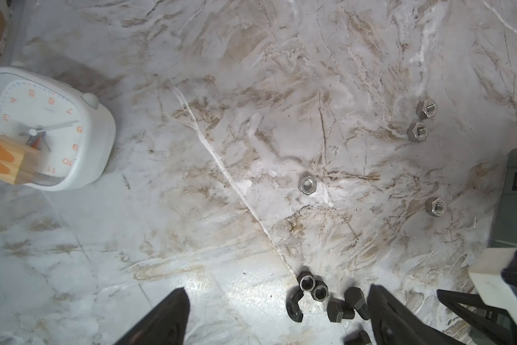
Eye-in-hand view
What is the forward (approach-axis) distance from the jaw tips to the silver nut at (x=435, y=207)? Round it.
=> 19 cm
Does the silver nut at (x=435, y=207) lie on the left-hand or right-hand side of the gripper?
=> right
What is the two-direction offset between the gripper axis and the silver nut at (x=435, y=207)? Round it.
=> 23 cm right / 8 cm down
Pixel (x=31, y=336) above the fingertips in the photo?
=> no
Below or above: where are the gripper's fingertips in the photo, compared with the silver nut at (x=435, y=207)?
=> below
